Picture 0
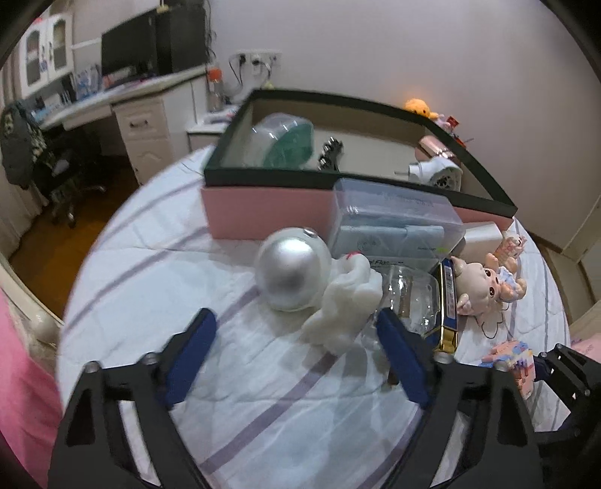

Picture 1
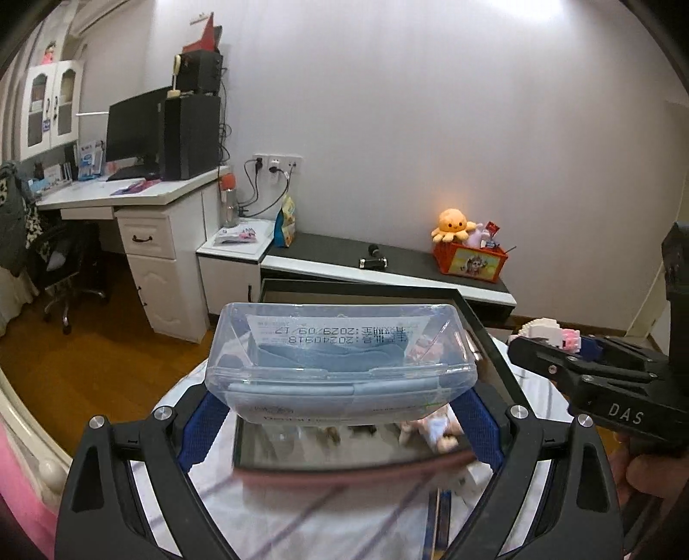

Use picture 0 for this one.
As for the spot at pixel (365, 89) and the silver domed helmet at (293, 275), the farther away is the spot at pixel (365, 89).
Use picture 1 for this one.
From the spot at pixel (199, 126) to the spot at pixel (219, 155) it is 24.3 centimetres.
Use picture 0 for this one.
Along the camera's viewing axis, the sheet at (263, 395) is 10.0 centimetres out.
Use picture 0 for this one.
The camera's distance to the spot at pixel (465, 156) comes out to 21.8 centimetres.
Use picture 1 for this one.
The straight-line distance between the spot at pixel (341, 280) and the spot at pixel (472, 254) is 61.8 centimetres.
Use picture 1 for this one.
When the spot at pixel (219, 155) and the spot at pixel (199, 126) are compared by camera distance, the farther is the spot at pixel (219, 155).
